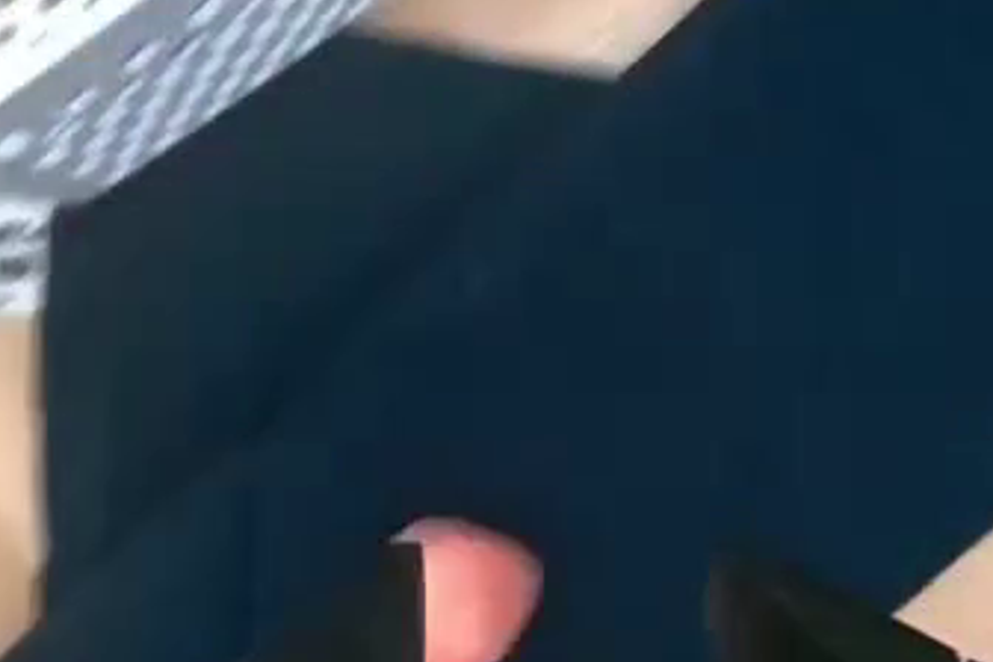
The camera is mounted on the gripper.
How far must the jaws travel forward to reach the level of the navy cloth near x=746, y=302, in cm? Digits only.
9.8
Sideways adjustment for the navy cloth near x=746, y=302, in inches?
1.8 to the right
